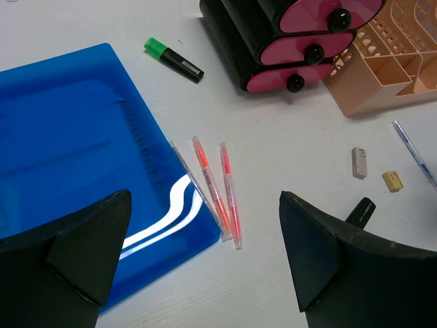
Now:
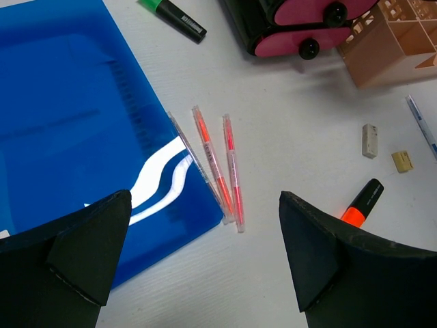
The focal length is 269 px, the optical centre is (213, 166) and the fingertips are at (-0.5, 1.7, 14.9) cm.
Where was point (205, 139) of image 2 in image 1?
[204, 165]
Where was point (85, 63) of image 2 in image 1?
[99, 104]
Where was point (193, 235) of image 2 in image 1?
[194, 251]
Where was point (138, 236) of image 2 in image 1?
[144, 254]
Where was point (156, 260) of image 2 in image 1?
[160, 275]
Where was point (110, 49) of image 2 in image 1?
[120, 91]
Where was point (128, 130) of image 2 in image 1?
[135, 160]
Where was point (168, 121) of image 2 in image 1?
[171, 151]
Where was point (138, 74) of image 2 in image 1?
[145, 111]
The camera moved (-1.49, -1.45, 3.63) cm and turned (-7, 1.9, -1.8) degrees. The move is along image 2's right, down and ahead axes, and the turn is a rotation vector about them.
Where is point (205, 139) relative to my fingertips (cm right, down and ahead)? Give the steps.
In image 1: (204, 165)
Lens distortion: small
Without the rotation = (204, 165) rotated by (7, -1.9, 1.8) degrees = (195, 132)
Shift in x = 195 − 205 = -10 px
Pixels from centre = 195 − 213 = -18 px
Depth = (focal length × move right − pixels from centre × move ahead) ÷ shift = (269 × (-1.49) − (-18) × 3.63) ÷ (-10) = (-400.81 − (-65.34)) ÷ (-10) = -335.47 ÷ (-10) = 33.5 cm
Right of the camera = (x − centre x) × depth ÷ focal length = (205 − 213) × 33.5 ÷ 269 = -1.0 cm
Down from the camera = (y − centre y) × depth ÷ focal length = (139 − 166) × 33.5 ÷ 269 = -3.4 cm
From the fingertips = (right, down, depth) − fingertips = (-1.0, -3.4, 33.5) − (-0.5, 1.7, 14.9) = (-0.5, -5.1, 18.6) cm
Between the fingers? no
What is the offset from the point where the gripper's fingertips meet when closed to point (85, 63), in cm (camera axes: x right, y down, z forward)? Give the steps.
In image 1: (99, 104)
Lens distortion: small
Without the rotation = (99, 104) rotated by (7, -1.9, 1.8) degrees = (86, 63)
Shift in x = 86 − 85 = 1 px, too small to triangulate
Depth by eye ≈ 30.0 cm
Right of the camera ≈ -14.5 cm
Down from the camera ≈ -11.6 cm
From the fingertips = (right, down, depth) − fingertips = (-14.5, -11.6, 30.0) − (-0.5, 1.7, 14.9) = (-14.0, -13.3, 15.1) cm
Between the fingers? no
